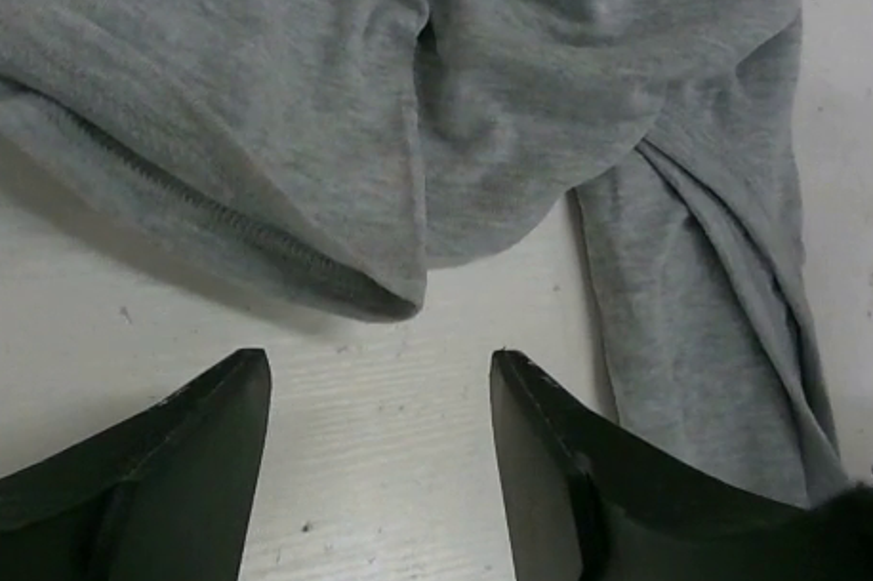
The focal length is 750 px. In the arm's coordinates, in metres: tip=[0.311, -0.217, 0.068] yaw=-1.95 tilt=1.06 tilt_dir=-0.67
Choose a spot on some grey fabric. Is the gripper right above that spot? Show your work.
Grey fabric: pixel (326, 50)
Spot straight below the gripper: (286, 367)
Error right in the picture: about 0.002 m
Error up in the picture: about 0.081 m
Picture right, in the arm's axes = (cos(yaw), sin(yaw)) = (cos(-1.95), sin(-1.95)) = (-0.370, -0.929)
Picture up, in the arm's axes = (-sin(yaw), cos(yaw)) = (0.929, -0.370)
Move = error right * picture right + error up * picture up = 0.002 * (-0.370, -0.929) + 0.081 * (0.929, -0.370) = (0.075, -0.032) m
Goal = tip + move = (0.311, -0.217) + (0.075, -0.032) = (0.386, -0.249) m
Distance to move = sqrt(0.075^2 + (-0.032)^2) = 0.082 m
Lined up (within 0.02 m)? 0.082 >= 0.02, so no
